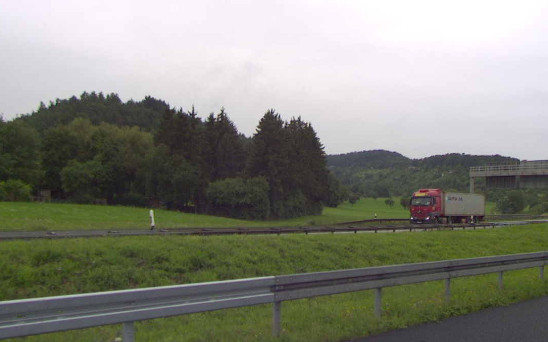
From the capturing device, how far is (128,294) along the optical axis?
812cm

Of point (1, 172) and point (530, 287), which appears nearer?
point (530, 287)

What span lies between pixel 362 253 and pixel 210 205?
64426 mm

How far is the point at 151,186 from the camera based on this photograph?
77.7 metres

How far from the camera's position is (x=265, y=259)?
36.4 feet

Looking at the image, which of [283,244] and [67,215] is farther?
[67,215]

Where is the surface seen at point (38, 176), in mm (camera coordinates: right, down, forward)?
(-35268, 772, 74711)

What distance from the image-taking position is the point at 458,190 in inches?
2304

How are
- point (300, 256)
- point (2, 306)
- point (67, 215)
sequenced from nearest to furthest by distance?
point (2, 306) < point (300, 256) < point (67, 215)

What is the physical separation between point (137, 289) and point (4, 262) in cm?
213

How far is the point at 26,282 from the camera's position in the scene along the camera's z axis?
302 inches

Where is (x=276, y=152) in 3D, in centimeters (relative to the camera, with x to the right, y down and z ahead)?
(30, -272, 7764)

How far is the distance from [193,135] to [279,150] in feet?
44.2

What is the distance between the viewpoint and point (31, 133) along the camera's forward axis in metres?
76.2

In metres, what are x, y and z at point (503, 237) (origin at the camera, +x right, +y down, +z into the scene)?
(9.88, 2.77, 22.00)

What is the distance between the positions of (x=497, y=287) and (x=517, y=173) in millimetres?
78381

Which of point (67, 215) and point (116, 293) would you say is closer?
point (116, 293)

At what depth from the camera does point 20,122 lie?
73.8 metres

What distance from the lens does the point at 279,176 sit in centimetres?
7681

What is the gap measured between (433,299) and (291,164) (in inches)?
2827

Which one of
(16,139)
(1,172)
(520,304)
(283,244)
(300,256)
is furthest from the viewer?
(16,139)

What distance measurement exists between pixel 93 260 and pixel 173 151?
7173 centimetres

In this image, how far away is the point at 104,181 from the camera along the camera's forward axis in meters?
79.1
